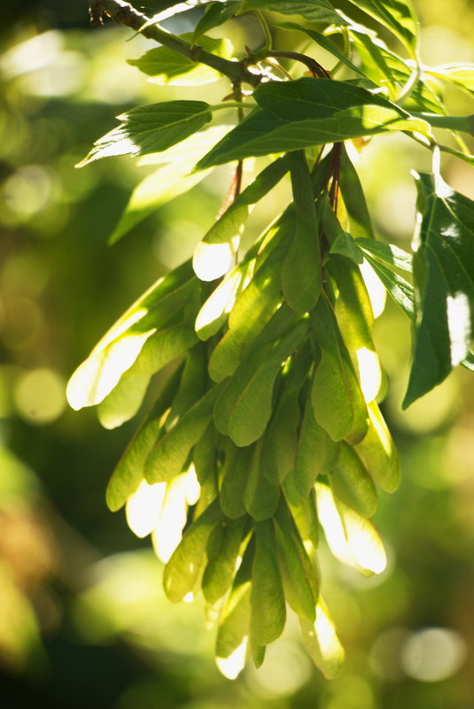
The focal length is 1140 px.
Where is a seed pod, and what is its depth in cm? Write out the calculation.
Location: (266, 589)
Endpoints: (266, 520), (267, 644)
Apparent span = √((267 - 266)² + (644 - 520)²) = 124 px
Actual span ≈ 3.2 cm
Depth = focal length · actual span / apparent span = 1140 · 3.2 / 124 = 29.4 cm
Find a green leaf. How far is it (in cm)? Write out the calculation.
Location: (309, 119)
Endpoints: (198, 164), (424, 121)
Apparent span = √((424 - 198)² + (164 - 121)²) = 230 px
Actual span ≈ 5.3 cm
Depth = focal length · actual span / apparent span = 1140 · 5.3 / 230 = 26.3 cm
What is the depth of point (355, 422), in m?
0.282
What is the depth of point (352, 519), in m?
0.308
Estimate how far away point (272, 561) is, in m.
0.297
